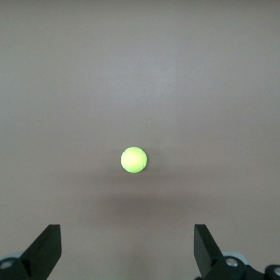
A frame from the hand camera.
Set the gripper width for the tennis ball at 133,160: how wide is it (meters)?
0.068 m
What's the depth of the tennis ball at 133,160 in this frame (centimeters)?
56.2 cm
